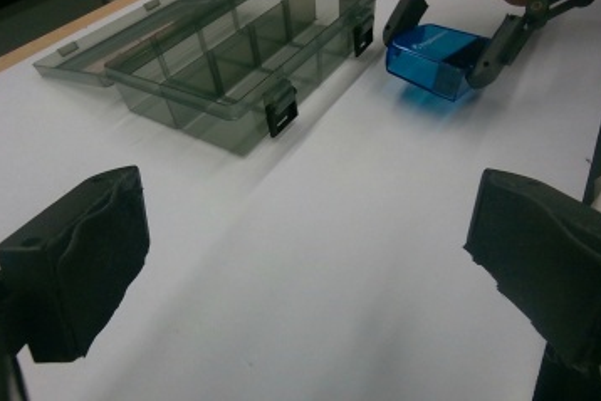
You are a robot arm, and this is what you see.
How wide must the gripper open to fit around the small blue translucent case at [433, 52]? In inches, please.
2.2 inches

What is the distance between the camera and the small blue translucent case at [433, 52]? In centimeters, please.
23.4 centimeters

